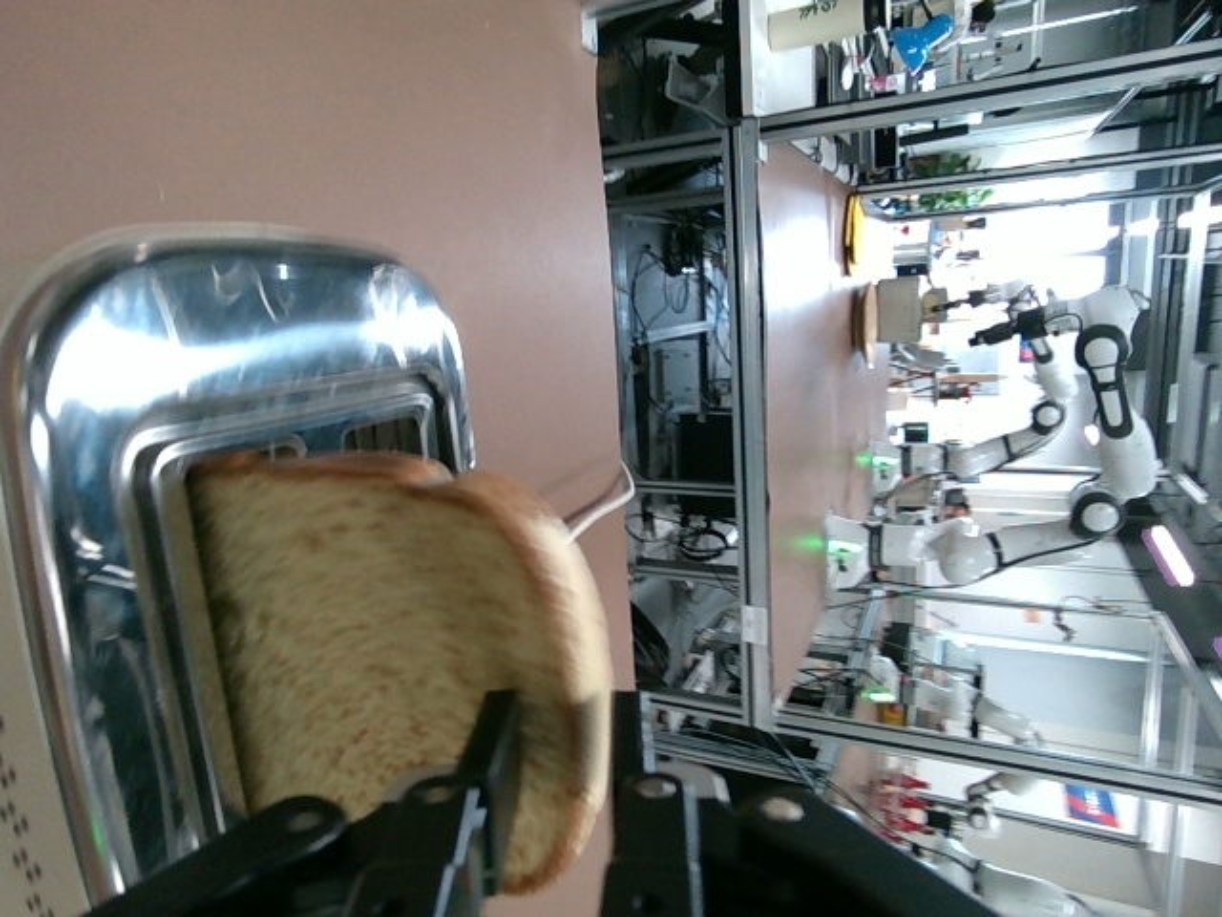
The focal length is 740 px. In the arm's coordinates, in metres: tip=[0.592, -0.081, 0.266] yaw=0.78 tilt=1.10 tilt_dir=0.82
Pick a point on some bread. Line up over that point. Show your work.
Bread: at (365, 633)
Spot straight below the gripper: left of the image
Error right in the image ≈ -0.012 m, ignoring height (the point only appears right of the landing spot because of the viewpoint)
Error up in the image ≈ 0.019 m
Image right, in the arm's axes = (cos(yaw), sin(yaw)) = (cos(0.78), sin(0.78)) = (0.711, 0.703)
Image up, in the arm's axes = (-sin(yaw), cos(yaw)) = (-0.703, 0.711)
Move = error right × image right + error up × image up = -0.012 × (0.711, 0.703) + 0.019 × (-0.703, 0.711) = (-0.022, 0.005) m
Target = tip + move = (0.592, -0.081) + (-0.022, 0.005) = (0.570, -0.076) m
Distance to move = √((-0.022)² + 0.005²) = 0.023 m
Already lined up (within 0.02 m)? 0.023 ≥ 0.02, so no
